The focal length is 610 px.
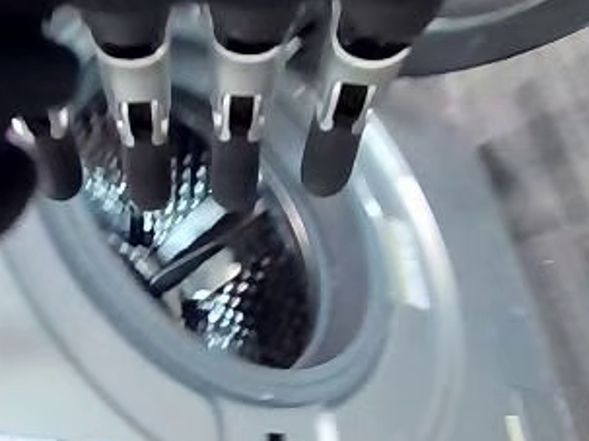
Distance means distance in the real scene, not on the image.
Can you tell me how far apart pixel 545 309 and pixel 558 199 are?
0.122 m

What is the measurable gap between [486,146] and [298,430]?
555 mm

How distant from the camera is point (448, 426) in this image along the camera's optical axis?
421mm

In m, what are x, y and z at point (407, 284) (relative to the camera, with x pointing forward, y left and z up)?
(0.475, -0.085, -0.050)

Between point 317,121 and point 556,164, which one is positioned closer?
point 317,121

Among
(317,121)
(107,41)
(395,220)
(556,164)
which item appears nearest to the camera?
(107,41)

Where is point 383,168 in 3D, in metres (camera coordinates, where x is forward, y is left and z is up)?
(0.544, -0.074, 0.042)

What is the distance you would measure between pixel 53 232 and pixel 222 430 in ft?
0.424

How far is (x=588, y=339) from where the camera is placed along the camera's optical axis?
0.623 metres

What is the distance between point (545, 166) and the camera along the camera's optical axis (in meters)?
0.728

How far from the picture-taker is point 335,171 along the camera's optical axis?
0.178 meters

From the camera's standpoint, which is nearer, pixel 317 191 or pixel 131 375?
pixel 317 191

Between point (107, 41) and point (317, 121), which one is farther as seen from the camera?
point (317, 121)

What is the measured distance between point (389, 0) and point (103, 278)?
0.788ft

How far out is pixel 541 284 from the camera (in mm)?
679

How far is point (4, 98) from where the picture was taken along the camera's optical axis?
5.5 cm

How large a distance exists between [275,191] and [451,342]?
0.183m

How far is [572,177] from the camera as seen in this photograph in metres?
0.702

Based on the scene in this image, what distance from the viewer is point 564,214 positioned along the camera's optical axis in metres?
0.691

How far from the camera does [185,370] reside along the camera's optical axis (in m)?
0.298

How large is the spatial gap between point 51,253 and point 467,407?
32.0cm

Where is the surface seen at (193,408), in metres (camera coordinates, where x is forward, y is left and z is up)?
(0.290, 0.050, -0.094)

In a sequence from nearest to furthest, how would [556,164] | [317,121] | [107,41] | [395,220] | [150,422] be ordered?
[107,41], [317,121], [150,422], [395,220], [556,164]
